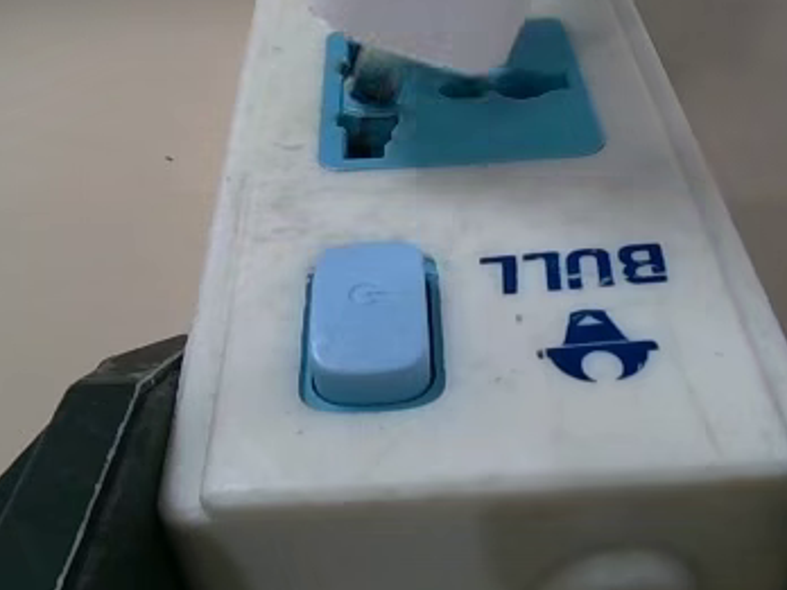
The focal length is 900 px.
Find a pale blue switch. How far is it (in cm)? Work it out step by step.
Position in the image: (369, 326)
Opposite edges: (306, 325), (430, 325)
Size in the image = 430 - 306 = 124 px
Real size ~ 1.1 cm
Distance = focal length * real size / size in the image = 900 * 1.1 / 124 = 8.0 cm
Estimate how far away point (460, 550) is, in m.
0.073
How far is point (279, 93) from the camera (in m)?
0.112
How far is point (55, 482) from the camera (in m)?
0.065
